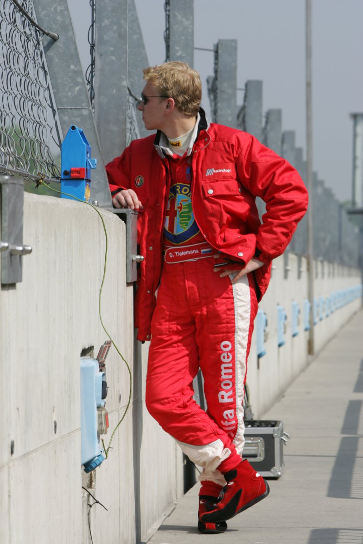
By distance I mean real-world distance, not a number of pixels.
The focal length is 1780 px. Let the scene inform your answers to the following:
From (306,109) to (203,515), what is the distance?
89.5 feet

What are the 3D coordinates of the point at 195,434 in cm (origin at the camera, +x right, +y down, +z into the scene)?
(6, 72, 782)

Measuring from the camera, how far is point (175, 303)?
8008mm

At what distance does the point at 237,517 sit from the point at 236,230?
1758 mm

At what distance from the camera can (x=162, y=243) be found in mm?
8213

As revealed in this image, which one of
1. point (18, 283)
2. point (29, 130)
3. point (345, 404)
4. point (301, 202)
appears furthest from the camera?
point (345, 404)

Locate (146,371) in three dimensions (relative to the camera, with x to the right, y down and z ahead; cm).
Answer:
(-18, 51, 909)

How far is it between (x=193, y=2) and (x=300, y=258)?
15.6 meters

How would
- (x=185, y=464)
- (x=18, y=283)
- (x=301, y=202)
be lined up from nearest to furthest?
1. (x=18, y=283)
2. (x=301, y=202)
3. (x=185, y=464)

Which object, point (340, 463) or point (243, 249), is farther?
point (340, 463)

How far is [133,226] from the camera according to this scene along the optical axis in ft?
27.3

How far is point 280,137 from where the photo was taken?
22.0 m

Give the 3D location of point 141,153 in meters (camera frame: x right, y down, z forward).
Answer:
(-0.19, -0.56, 8.40)

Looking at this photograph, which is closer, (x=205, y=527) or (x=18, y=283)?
(x=18, y=283)

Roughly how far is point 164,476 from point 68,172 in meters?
2.59

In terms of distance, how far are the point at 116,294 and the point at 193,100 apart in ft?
3.29

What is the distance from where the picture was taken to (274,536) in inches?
323

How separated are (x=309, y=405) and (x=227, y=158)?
35.1 feet

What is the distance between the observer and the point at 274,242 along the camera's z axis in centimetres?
802

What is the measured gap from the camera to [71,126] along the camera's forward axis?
756 cm

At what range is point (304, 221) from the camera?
3080 cm

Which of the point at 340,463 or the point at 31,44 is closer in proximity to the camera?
the point at 31,44

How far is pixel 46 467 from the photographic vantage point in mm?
5582
